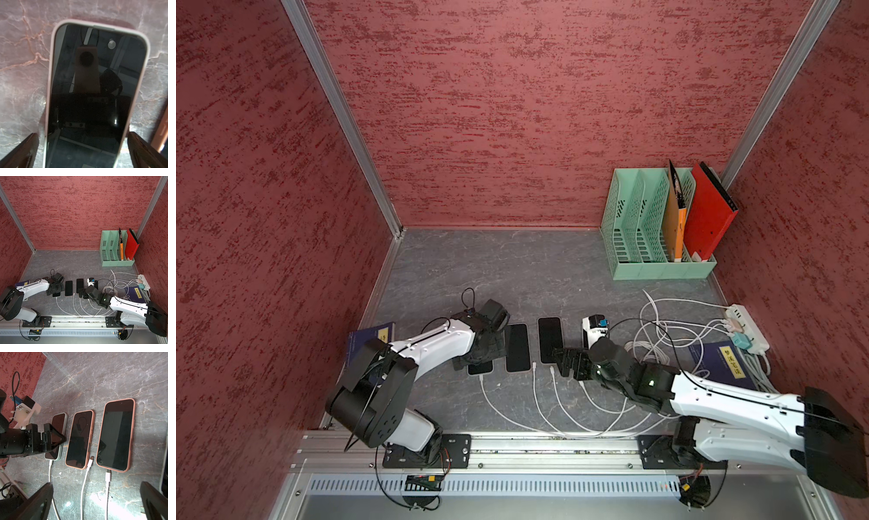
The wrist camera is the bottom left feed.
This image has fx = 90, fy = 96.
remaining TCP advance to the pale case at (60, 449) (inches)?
7.3 in
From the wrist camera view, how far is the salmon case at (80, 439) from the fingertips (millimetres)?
179 mm
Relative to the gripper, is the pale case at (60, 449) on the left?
yes
